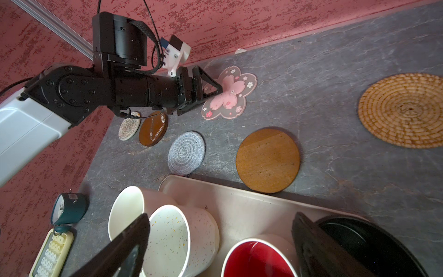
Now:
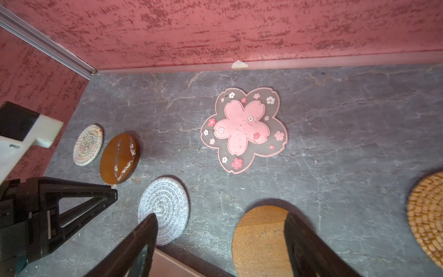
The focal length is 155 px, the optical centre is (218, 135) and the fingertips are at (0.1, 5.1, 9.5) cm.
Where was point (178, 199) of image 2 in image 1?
[197, 143]
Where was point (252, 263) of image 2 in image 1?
[250, 167]
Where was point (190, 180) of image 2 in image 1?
[205, 130]
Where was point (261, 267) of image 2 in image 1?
[257, 168]
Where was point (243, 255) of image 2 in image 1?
[244, 164]
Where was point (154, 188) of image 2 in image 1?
[179, 140]
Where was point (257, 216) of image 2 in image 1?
[253, 138]
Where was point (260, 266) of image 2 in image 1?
[256, 167]
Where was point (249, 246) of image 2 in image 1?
[248, 157]
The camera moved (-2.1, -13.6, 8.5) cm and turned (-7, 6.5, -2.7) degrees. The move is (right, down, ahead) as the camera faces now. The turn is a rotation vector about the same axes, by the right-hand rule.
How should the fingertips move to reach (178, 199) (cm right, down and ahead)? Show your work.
Match in image 1: (197, 143)
Lens distortion: small
Corrected for the turn = (197, 143) rotated by (7, -6.5, 2.7) degrees = (179, 123)
Disparity in y = 123 - 199 = -76 px
Pixels from centre = 123 - 135 = -12 px
Depth = (focal length * move down - pixels from centre * move ahead) / disparity = (155 * (-13.6) - (-12) * 8.5) / (-76) = (-2108 - (-102)) / (-76) = -2006 / (-76) = 26.4 cm
Right of the camera ~ -6.8 cm
Down from the camera ~ 10.1 cm
Offset = (right, down, depth) - fingertips = (-6.8, 10.1, 26.4) - (0.1, 5.1, 9.5) = (-6.9, 5.0, 16.9) cm
Would the fingertips close on that exact spot? no
